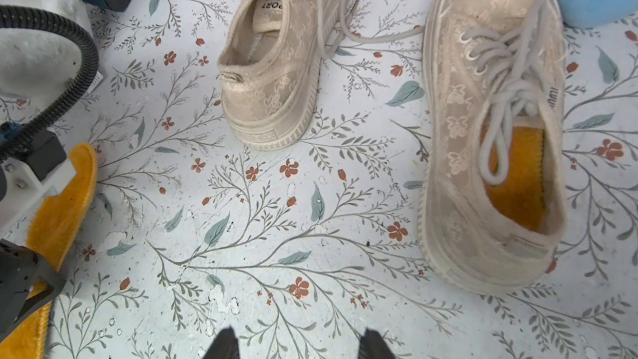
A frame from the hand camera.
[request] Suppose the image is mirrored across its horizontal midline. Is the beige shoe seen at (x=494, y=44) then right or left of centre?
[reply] right
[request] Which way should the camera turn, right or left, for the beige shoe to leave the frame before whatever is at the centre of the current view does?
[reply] left
